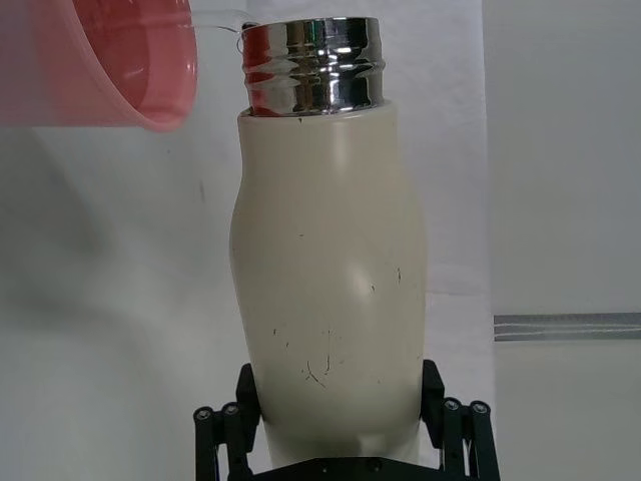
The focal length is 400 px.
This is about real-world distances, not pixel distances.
What is the direct line distance between pixel (385, 419) and pixel (160, 149)?
23.3 cm
What distance is pixel (385, 419) from the camera at?
14.4 cm
Tell me how far into the scene pixel (561, 104) sits, measured from the camera.
65.1 cm
Judging from the image, how far is pixel (541, 118) from pixel (561, 104)?
3.6 cm
Taking 50 cm as the threshold, is pixel (72, 336) beyond it from the camera?
no
